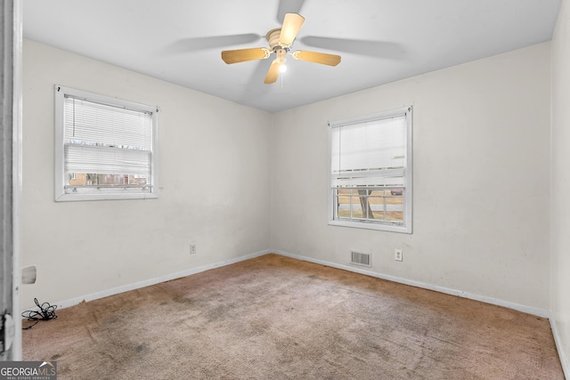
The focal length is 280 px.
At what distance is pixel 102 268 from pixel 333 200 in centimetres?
295

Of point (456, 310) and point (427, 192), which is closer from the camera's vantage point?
point (456, 310)

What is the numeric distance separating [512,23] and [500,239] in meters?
1.92

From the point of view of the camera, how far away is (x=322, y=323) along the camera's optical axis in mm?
2445

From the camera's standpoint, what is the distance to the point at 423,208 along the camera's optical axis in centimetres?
329

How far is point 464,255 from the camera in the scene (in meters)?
2.99

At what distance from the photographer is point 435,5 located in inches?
81.5

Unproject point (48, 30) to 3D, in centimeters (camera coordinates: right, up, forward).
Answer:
(-198, 134, 238)

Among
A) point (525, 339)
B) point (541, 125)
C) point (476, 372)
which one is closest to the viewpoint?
point (476, 372)

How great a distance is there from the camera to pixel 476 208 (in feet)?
9.59

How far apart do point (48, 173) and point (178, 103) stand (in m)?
1.61

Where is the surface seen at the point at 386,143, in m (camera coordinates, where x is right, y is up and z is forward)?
(1.29, 0.59, 3.63)

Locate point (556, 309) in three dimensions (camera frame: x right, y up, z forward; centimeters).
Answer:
(213, -94, 222)

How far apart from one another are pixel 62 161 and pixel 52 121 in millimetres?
378

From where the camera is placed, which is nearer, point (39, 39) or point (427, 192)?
point (39, 39)

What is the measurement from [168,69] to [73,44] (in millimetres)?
848

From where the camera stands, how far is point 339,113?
4027 millimetres

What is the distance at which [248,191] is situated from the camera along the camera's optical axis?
454cm

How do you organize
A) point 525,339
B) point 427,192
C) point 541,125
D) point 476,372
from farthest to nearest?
1. point 427,192
2. point 541,125
3. point 525,339
4. point 476,372

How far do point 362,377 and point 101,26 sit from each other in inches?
128

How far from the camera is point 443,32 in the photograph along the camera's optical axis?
2410 mm

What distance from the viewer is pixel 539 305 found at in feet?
8.49
